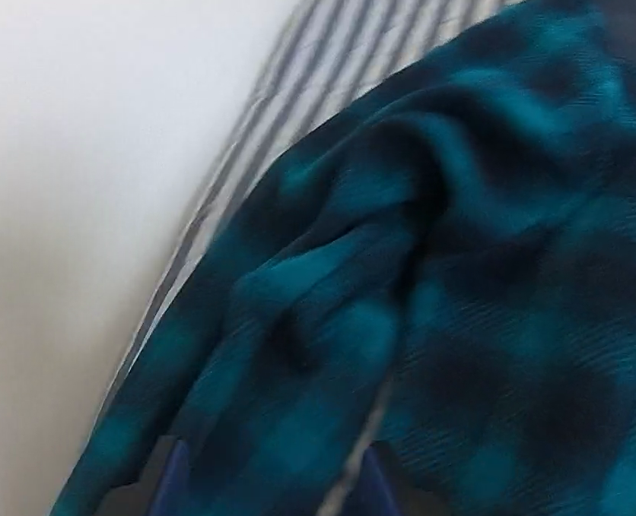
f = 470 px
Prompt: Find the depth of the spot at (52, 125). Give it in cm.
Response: approximately 26.5 cm

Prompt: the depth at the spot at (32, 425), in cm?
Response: approximately 28.2 cm

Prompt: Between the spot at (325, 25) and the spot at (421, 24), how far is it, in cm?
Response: approximately 8.1 cm

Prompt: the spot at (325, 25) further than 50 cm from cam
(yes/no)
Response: no

